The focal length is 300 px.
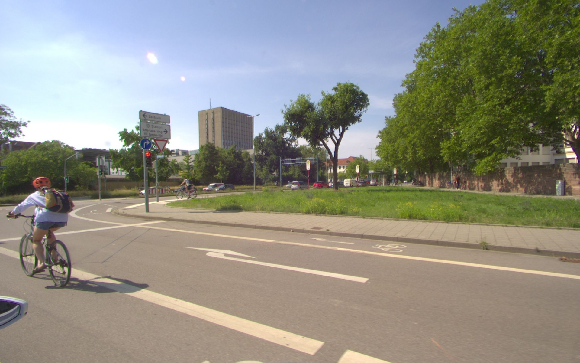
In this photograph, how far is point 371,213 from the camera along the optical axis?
482 inches

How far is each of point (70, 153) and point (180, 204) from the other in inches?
1416

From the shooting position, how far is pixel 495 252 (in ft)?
22.7

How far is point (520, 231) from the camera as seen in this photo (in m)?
8.57

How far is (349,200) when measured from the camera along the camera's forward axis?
1757 centimetres

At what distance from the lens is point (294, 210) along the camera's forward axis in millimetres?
13563

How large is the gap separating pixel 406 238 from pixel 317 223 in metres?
3.56

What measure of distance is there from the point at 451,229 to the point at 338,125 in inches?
830

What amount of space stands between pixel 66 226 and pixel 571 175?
1184 inches

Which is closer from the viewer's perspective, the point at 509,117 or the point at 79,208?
the point at 79,208

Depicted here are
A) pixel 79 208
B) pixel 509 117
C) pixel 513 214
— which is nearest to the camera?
pixel 79 208

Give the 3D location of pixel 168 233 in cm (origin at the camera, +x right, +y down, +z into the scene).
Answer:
(-401, 145, 977)

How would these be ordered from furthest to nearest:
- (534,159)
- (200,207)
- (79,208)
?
(534,159), (200,207), (79,208)

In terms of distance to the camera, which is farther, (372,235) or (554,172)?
(554,172)

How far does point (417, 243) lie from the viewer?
788 centimetres

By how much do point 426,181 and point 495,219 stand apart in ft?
154

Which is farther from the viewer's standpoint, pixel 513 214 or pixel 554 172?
pixel 554 172

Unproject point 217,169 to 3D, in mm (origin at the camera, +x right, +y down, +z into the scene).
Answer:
(-15025, -3534, 61442)

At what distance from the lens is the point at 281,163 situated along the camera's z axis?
78523 mm

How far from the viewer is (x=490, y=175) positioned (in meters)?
31.4

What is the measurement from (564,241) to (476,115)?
19.9 meters

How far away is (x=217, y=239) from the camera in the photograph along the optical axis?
27.8ft

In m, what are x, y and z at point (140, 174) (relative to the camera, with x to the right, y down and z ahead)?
(-27.42, -2.11, 54.36)
